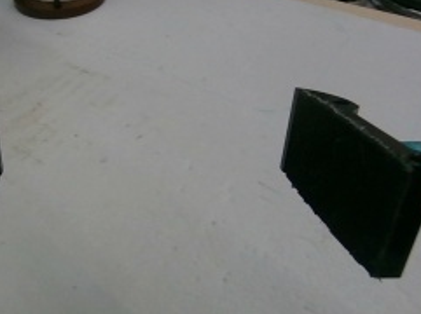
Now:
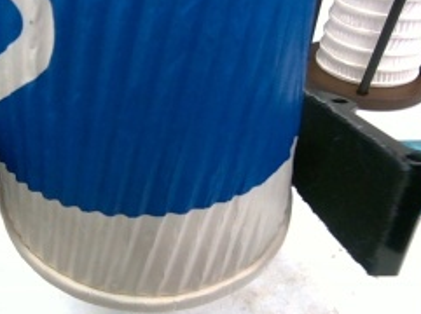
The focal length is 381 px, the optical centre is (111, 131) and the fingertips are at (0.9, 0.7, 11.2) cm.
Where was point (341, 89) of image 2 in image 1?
[46, 8]
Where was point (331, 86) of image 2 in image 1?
[40, 7]
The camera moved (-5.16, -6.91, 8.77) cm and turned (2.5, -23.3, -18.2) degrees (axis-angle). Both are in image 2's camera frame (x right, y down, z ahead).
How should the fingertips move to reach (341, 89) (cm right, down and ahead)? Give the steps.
Match in image 1: (46, 8)
Lens distortion: small
Corrected for the turn = (46, 8) rotated by (-2.5, 23.3, 18.2) degrees = (241, 33)
Disparity in x = 241 - 341 = -100 px
Pixels from centre = 241 - 111 = 130 px
Depth = (focal length * move right - pixels from centre * move ahead) / disparity = (381 * (-5.16) - 130 * 8.77) / (-100) = (-1965.96 - 1140.1) / (-100) = -3106.06 / (-100) = 31.1 cm
Right of the camera = (x - centre x) * depth / focal length = (341 - 111) * 31.1 / 381 = 18.8 cm
Down from the camera = (y - centre y) * depth / focal length = (89 - 131) * 31.1 / 381 = -3.4 cm
From the fingertips = (right, down, depth) - fingertips = (18.8, -3.4, 31.1) - (0.9, 0.7, 11.2) = (17.9, -4.1, 19.9) cm
If I closed now, would that point be between the fingertips? no
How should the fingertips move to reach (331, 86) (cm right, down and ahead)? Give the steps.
Match in image 1: (40, 7)
Lens distortion: small
Corrected for the turn = (40, 7) rotated by (-2.5, 23.3, 18.2) degrees = (235, 31)
Disparity in x = 235 - 331 = -96 px
Pixels from centre = 235 - 111 = 124 px
Depth = (focal length * move right - pixels from centre * move ahead) / disparity = (381 * (-5.16) - 124 * 8.77) / (-96) = (-1965.96 - 1087.48) / (-96) = -3053.44 / (-96) = 31.8 cm
Right of the camera ≈ 18.4 cm
Down from the camera ≈ -3.9 cm
From the fingertips = (right, down, depth) - fingertips = (18.4, -3.9, 31.8) - (0.9, 0.7, 11.2) = (17.5, -4.6, 20.6) cm
If I closed now, would that point be between the fingertips? no
